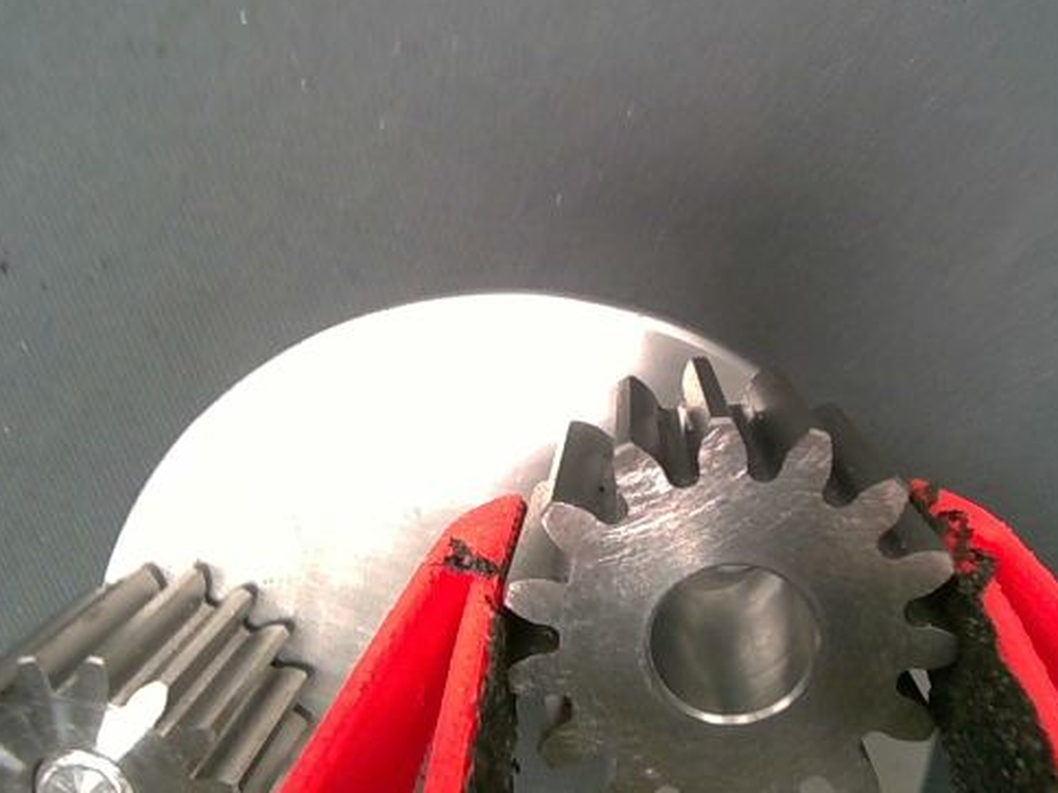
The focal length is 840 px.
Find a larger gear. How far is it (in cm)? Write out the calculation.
Location: (737, 641)
Opposite edges: (510, 594), (930, 594)
Span in the image = 930 - 510 = 420 px
Actual span ≈ 3.8 cm
Distance = focal length · actual span / span in the image = 840 · 3.8 / 420 = 7.6 cm
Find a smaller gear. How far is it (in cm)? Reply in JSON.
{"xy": [145, 713], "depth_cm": 10.5}
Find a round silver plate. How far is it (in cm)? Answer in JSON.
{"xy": [315, 483], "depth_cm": 12.5}
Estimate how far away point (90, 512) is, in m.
0.133
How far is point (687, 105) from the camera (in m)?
0.124
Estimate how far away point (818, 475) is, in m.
0.074
